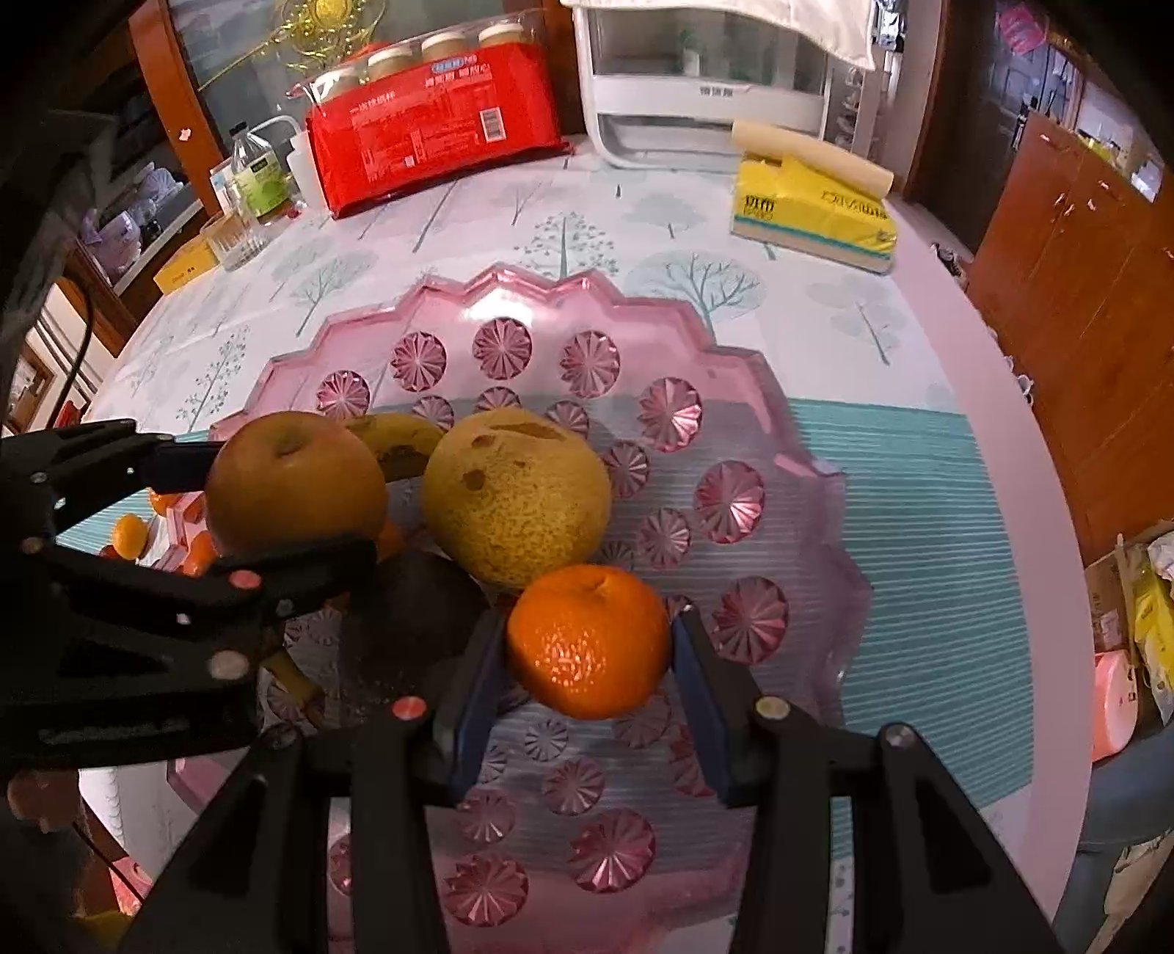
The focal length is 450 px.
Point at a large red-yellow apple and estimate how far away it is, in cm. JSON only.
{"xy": [291, 478], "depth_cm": 10.7}
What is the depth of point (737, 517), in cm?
14.8
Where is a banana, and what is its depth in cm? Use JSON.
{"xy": [401, 442], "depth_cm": 17.8}
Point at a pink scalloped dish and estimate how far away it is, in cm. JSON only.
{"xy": [588, 836], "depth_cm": 11.1}
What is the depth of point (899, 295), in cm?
26.4
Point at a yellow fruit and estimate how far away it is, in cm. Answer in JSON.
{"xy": [515, 501], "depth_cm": 12.8}
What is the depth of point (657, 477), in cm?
17.4
